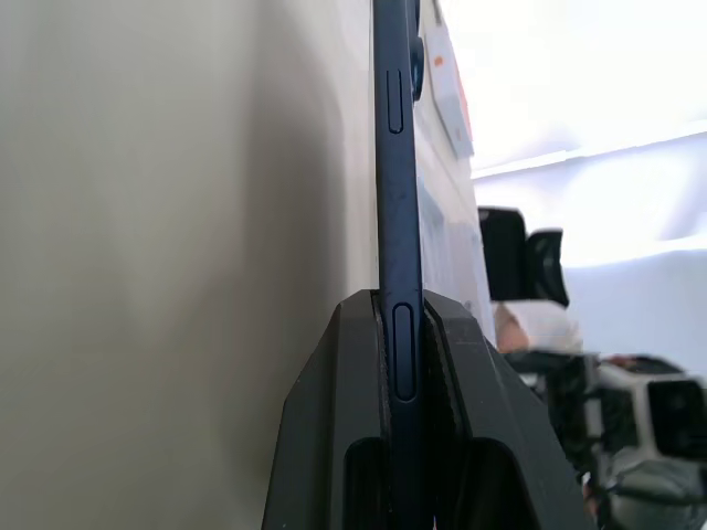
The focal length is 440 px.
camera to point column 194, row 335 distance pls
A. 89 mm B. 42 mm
A.
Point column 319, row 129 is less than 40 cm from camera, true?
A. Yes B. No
A.
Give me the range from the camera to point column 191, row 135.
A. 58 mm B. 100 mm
B.
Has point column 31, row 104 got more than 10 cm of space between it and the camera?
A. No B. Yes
A.
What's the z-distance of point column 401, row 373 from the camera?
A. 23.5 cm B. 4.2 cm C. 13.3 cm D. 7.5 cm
D.
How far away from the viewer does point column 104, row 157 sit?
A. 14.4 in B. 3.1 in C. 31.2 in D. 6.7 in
B.
